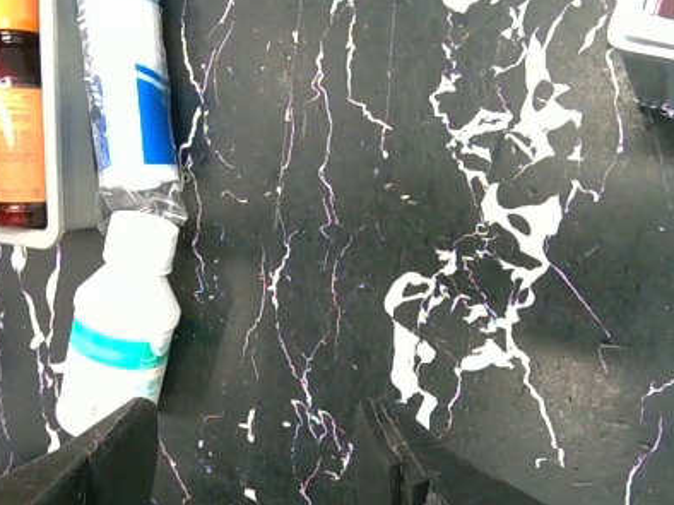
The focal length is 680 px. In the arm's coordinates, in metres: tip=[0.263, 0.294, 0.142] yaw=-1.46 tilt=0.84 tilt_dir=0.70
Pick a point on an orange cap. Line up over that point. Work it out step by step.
Orange cap: pixel (4, 7)
Where the gripper would land: (437, 321)
Offset right in the picture ≈ -0.181 m
Offset up in the picture ≈ 0.125 m
Picture right, in the arm's axes = (cos(yaw), sin(yaw)) = (cos(-1.46), sin(-1.46)) = (0.111, -0.994)
Picture up, in the arm's axes = (-sin(yaw), cos(yaw)) = (0.994, 0.111)
Move = offset right * picture right + offset up * picture up = -0.181 * (0.111, -0.994) + 0.125 * (0.994, 0.111) = (0.104, 0.194) m
Target = tip + move = (0.263, 0.294) + (0.104, 0.194) = (0.367, 0.488) m
Distance to move = sqrt(0.104^2 + 0.194^2) = 0.220 m
Lined up already (within 0.02 m)? 0.220 >= 0.02, so no
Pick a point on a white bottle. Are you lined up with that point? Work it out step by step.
White bottle: pixel (125, 307)
Where the gripper would land: (437, 321)
Offset right in the picture ≈ -0.120 m
Offset up in the picture ≈ 0.001 m
Picture right, in the arm's axes = (cos(yaw), sin(yaw)) = (cos(-1.46), sin(-1.46)) = (0.111, -0.994)
Picture up, in the arm's axes = (-sin(yaw), cos(yaw)) = (0.994, 0.111)
Move = offset right * picture right + offset up * picture up = -0.120 * (0.111, -0.994) + 0.001 * (0.994, 0.111) = (-0.012, 0.119) m
Target = tip + move = (0.263, 0.294) + (-0.012, 0.119) = (0.251, 0.413) m
Distance to move = sqrt((-0.012)^2 + 0.119^2) = 0.120 m
Lined up (within 0.02 m)? 0.120 >= 0.02, so no
